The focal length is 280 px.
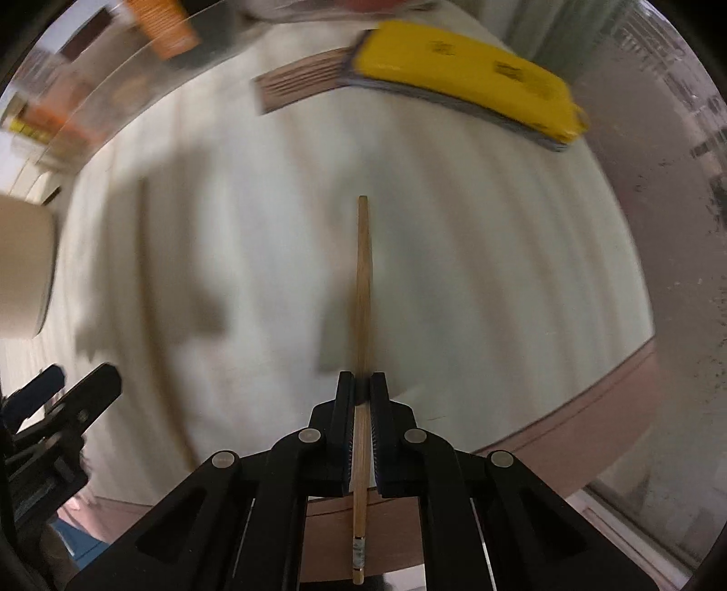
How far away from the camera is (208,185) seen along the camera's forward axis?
137mm

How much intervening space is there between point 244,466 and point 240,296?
89 millimetres

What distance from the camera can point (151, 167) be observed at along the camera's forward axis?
0.142 metres

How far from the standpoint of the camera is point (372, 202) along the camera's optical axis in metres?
0.132

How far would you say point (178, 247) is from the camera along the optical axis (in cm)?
13.6

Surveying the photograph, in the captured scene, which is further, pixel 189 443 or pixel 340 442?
pixel 189 443

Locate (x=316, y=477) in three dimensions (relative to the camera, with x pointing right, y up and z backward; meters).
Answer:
(-0.012, -0.047, -0.067)

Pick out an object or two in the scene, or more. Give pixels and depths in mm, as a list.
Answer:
- wooden chopstick [362, 291]: 130 mm
- white table [500, 255]: 128 mm

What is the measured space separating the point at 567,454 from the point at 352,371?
0.144 meters

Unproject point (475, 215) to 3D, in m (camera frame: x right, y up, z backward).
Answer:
(0.058, 0.047, -0.130)

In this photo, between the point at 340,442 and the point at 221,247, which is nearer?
the point at 340,442

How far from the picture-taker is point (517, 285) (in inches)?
5.01

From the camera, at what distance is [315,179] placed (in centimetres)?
13.4

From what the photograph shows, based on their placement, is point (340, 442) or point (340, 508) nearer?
point (340, 442)

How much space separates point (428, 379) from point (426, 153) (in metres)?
0.117

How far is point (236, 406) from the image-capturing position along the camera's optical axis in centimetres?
13.0

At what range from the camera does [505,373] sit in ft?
0.412

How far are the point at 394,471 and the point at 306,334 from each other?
78 millimetres
